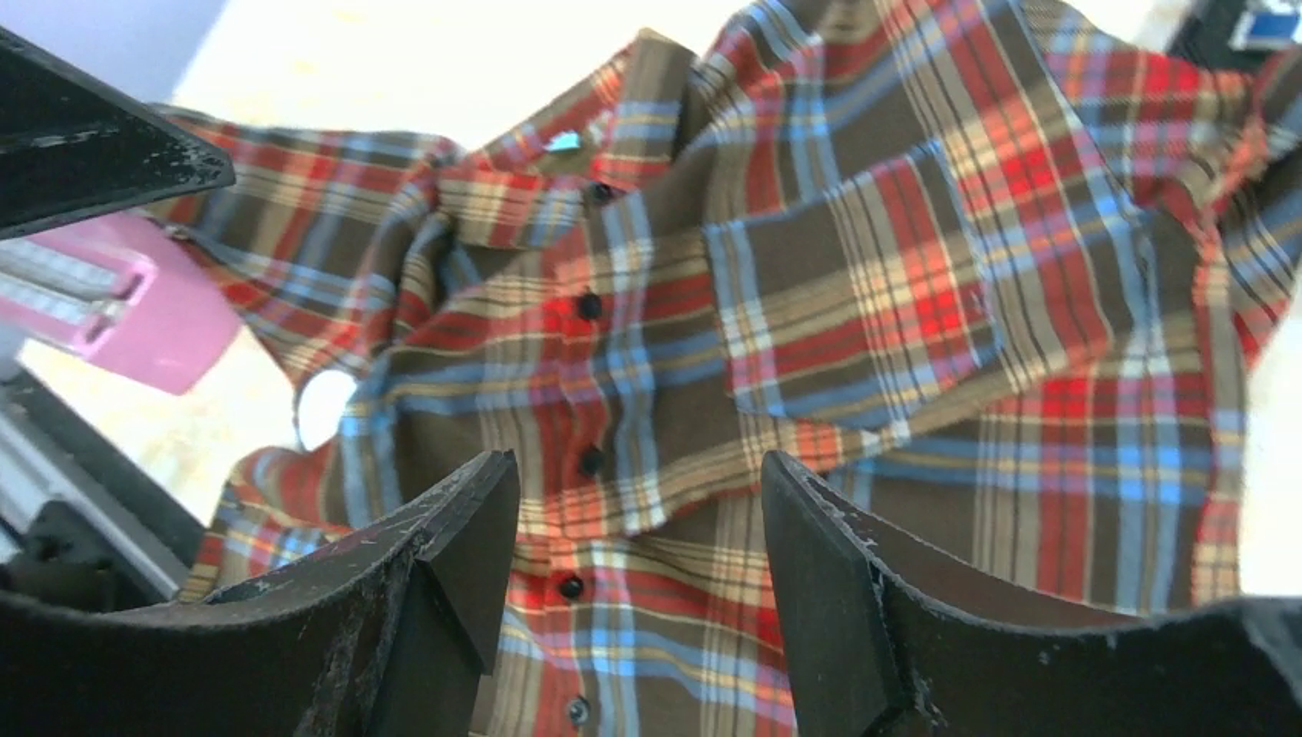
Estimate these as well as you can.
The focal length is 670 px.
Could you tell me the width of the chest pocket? The real width of the chest pocket is roughly 120 mm.
